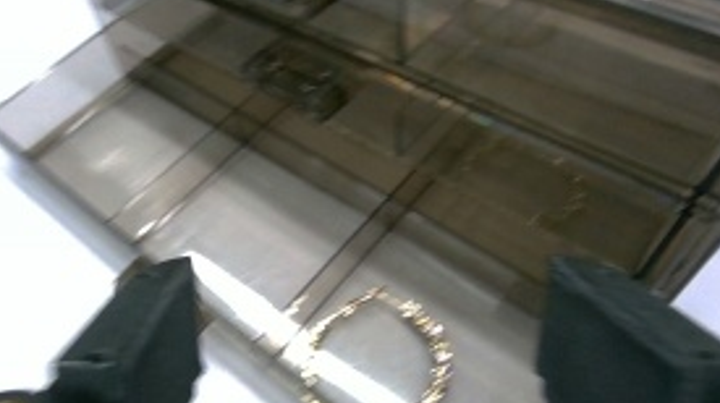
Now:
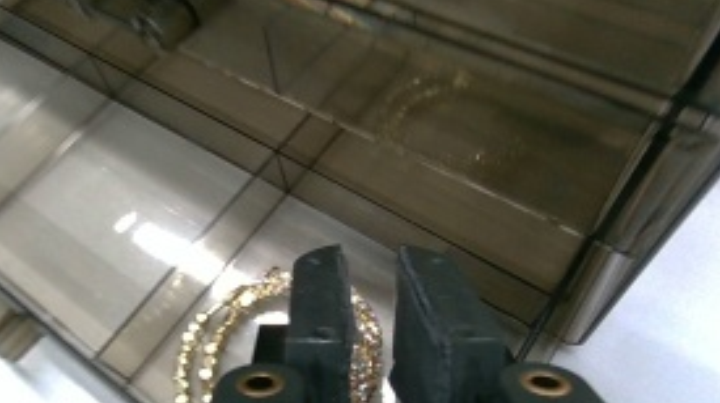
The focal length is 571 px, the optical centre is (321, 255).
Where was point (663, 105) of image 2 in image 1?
[687, 191]
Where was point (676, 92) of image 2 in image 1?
[697, 184]
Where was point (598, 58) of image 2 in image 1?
[645, 158]
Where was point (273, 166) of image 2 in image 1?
[383, 210]
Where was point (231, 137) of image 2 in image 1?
[346, 183]
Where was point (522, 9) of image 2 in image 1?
[595, 123]
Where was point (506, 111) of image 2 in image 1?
[577, 184]
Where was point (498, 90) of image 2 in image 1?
[573, 170]
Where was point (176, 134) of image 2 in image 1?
[295, 176]
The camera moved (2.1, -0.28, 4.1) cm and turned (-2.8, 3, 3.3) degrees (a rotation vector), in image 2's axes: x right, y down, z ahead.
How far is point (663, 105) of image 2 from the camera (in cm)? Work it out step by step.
Same point in image 1: (687, 191)
Lens distortion: small
Corrected for the turn = (687, 191) rotated by (2.8, -3, -3.3) degrees = (644, 145)
Disparity in y = 145 - 105 = 40 px
Pixels from centre = 145 - 255 = -110 px
Depth = (focal length * move down - pixels from centre * move ahead) / disparity = (571 * (-0.28) - (-110) * 4.1) / 40 = (-159.88 - (-451)) / 40 = 291.12 / 40 = 7.3 cm
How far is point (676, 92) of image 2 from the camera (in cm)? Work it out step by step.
Same point in image 1: (697, 184)
Lens distortion: small
Corrected for the turn = (697, 184) rotated by (2.8, -3, -3.3) degrees = (653, 138)
Disparity in y = 138 - 92 = 46 px
Pixels from centre = 138 - 255 = -117 px
Depth = (focal length * move down - pixels from centre * move ahead) / disparity = (571 * (-0.28) - (-117) * 4.1) / 46 = (-159.88 - (-479.7)) / 46 = 319.82 / 46 = 7.0 cm
